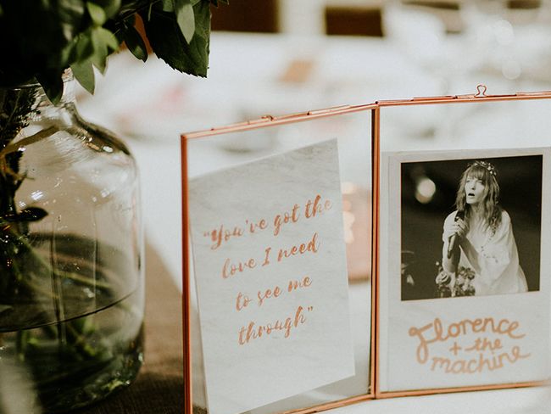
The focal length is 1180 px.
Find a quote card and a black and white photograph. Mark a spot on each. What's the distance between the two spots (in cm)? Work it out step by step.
Quote card: at (271, 279), depth ≈ 63.1 cm
Black and white photograph: at (466, 266), depth ≈ 66.2 cm
Gap in the image plane ≈ 10.8 cm
Depth gap = 66.2 - 63.1 = 3.1 cm
Total distance = sqrt(gap in the image plane^2 + depth gap^2) = sqrt(10.8^2 + 3.1^2) = 11.2 cm
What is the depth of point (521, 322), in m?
0.677
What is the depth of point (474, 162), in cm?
64.6
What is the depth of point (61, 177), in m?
0.637
